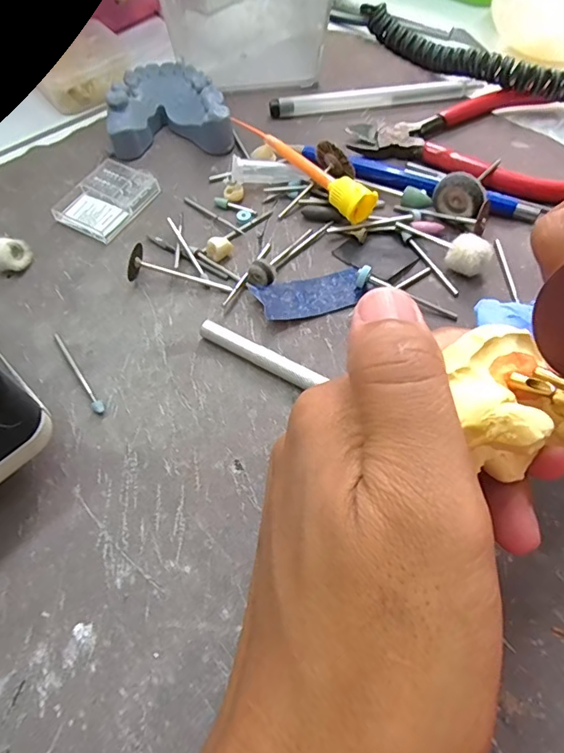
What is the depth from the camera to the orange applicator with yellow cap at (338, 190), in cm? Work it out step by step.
Edges: (229, 118), (377, 202)
Physical size parallel to the image plane ≈ 8.6 cm
Size in pixels = √((377 - 229)² + (202 - 118)²) = 170 px
Focal length ≈ 490 px
Distance from the camera = focal length · physical size / size in pixels = 490 · 8.6 / 170 = 24.8 cm
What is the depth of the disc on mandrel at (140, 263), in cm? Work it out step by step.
Edges: (133, 248), (228, 294)
Physical size parallel to the image plane ≈ 4.7 cm
Size in pixels = √((228 - 133)² + (294 - 248)²) = 106 px
Distance from the camera = focal length · physical size / size in pixels = 490 · 4.7 / 106 = 21.7 cm
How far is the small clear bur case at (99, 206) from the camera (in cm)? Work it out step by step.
Edges: (76, 231), (141, 169)
Physical size parallel to the image plane ≈ 4.6 cm
Size in pixels = √((141 - 76)² + (231 - 169)²) = 90 px
Distance from the camera = focal length · physical size / size in pixels = 490 · 4.6 / 90 = 25.0 cm
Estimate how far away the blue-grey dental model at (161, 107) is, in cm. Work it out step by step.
Edges: (107, 111), (229, 111)
Physical size parallel to the image plane ≈ 6.7 cm
Size in pixels = 229 - 107 = 122 px
Distance from the camera = focal length · physical size / size in pixels = 490 · 6.7 / 122 = 26.9 cm
